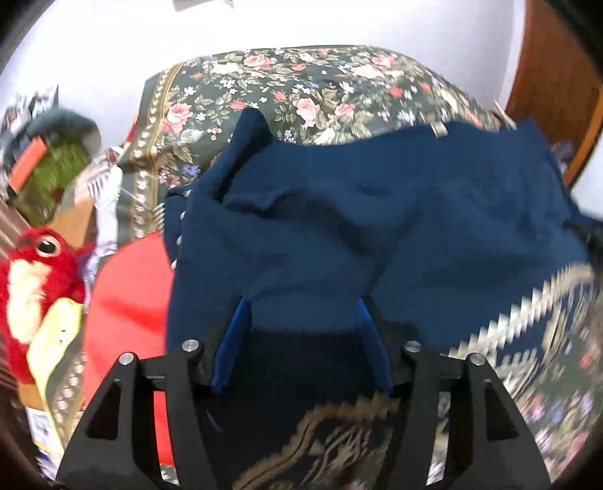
Can you tell how far pixel [254, 209] is from the camera in cm?
Answer:
12.9 centimeters.
What's the camera's distance to pixel [411, 122] in cm?
Answer:
The depth is 26.8 centimeters.
Which of pixel [224, 373] or pixel [274, 62] is the shorter distance from the camera?
Answer:
Pixel [224, 373] is closest.
How far into the scene is pixel [195, 330], counting from the camera in cm?
Answer:
10.2 centimeters or so.
Say which is more distant from the camera: pixel [296, 351] or pixel [211, 121].
Answer:
It would be pixel [211, 121].
